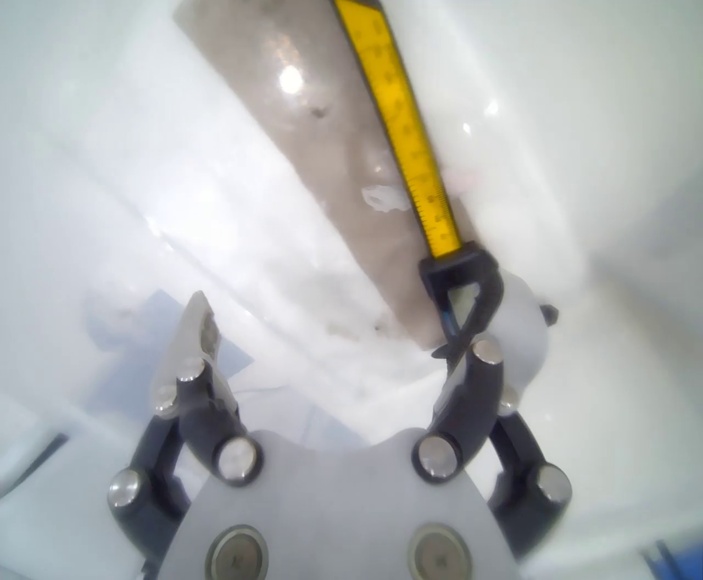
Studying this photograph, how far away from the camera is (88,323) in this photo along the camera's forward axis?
0.663 ft

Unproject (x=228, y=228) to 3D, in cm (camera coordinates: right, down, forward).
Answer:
(-6.6, -2.9, 14.7)

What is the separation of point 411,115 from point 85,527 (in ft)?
1.594

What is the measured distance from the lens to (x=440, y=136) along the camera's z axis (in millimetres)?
114

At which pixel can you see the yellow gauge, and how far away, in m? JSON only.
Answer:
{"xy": [406, 154], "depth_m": 0.109}

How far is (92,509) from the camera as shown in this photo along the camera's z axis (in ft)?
0.883

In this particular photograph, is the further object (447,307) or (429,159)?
(447,307)

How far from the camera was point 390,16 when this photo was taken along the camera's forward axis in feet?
0.310

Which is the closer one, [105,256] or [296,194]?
[296,194]

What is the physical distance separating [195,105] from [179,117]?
0.036ft

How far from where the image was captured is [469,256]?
12.3 cm

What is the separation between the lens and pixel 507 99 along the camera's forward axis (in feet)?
0.342

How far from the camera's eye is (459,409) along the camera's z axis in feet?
0.219

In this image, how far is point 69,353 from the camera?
0.227m

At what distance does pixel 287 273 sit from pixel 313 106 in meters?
0.087

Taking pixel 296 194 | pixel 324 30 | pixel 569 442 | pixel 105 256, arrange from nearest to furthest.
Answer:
pixel 324 30 < pixel 296 194 < pixel 105 256 < pixel 569 442

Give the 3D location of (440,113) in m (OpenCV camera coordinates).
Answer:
(0.040, -0.071, 0.109)

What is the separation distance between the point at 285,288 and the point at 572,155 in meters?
0.160
